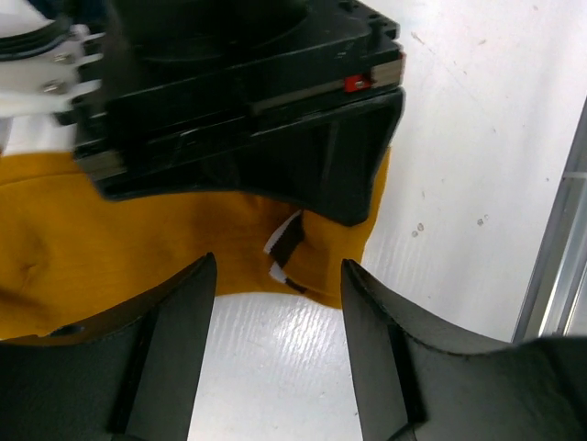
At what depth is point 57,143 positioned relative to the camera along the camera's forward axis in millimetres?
181

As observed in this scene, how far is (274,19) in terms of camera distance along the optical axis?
92 mm

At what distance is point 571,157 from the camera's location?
8.76 inches

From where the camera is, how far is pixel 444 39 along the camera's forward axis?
8.03 inches

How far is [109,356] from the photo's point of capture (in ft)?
0.210

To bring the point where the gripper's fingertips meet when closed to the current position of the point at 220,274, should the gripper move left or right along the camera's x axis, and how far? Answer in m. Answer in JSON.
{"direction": "left", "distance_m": 0.033}

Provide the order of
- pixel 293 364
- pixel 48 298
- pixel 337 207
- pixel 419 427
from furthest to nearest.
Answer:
pixel 293 364 > pixel 48 298 > pixel 337 207 > pixel 419 427

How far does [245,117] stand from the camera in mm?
101

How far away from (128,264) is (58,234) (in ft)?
0.122

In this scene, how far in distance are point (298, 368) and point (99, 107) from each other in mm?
178

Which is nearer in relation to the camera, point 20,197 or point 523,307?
point 20,197

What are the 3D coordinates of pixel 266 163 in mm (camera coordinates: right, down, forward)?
(-9, -21, 129)

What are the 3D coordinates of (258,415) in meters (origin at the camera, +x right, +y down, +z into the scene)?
(-0.020, 0.114, 0.211)

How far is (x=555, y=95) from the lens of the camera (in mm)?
217

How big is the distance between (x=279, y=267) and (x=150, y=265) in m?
0.068

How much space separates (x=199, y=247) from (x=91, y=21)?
0.391ft

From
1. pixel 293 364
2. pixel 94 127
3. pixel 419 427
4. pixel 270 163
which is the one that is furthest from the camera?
pixel 293 364

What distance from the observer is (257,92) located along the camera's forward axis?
9.3 centimetres

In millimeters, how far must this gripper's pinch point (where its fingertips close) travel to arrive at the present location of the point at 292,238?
37

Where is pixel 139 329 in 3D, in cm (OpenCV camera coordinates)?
(-3.3, 2.3, 7.7)

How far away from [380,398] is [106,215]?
160 millimetres

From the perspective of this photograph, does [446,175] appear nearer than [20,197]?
No

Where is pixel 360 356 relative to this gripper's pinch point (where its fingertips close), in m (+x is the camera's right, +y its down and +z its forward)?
(0.027, 0.023, -0.042)

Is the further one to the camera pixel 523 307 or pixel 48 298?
pixel 523 307

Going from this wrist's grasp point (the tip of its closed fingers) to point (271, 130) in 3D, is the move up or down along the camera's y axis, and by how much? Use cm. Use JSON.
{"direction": "up", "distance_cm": 4.5}

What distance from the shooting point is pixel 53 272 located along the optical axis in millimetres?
182

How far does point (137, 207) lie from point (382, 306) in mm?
141
